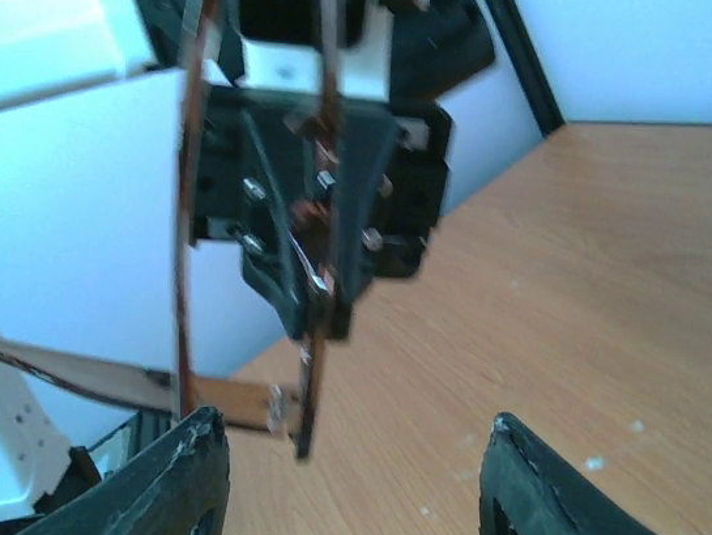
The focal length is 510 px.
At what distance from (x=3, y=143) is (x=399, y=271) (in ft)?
1.988

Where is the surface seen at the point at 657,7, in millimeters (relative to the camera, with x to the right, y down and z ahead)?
(334, -288, 557)

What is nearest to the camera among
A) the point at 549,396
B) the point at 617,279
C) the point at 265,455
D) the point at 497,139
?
the point at 549,396

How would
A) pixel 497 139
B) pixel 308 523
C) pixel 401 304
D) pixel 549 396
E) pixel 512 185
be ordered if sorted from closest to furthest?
pixel 549 396, pixel 308 523, pixel 401 304, pixel 512 185, pixel 497 139

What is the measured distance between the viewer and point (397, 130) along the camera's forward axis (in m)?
0.167

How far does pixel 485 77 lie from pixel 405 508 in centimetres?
63.5

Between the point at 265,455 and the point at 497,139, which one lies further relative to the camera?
the point at 497,139

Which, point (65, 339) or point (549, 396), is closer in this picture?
point (549, 396)

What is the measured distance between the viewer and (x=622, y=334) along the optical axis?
0.401 m

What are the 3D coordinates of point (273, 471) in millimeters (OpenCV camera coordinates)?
(-78, 194, 489)

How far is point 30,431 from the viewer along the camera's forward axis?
37.3 centimetres

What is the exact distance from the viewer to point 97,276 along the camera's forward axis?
672mm

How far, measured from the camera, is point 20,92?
238 millimetres

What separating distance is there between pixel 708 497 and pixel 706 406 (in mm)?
62

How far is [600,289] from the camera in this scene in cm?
45.3

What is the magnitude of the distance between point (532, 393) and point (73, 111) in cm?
59.8

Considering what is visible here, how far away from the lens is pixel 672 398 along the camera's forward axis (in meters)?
0.338

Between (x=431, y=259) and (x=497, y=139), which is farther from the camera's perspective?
(x=497, y=139)

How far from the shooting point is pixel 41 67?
0.232 m

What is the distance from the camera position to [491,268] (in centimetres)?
56.6

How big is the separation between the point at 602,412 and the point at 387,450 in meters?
0.173

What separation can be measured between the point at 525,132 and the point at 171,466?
84.7 centimetres

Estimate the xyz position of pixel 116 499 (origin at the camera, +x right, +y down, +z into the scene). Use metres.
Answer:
(-0.029, 0.028, 0.062)
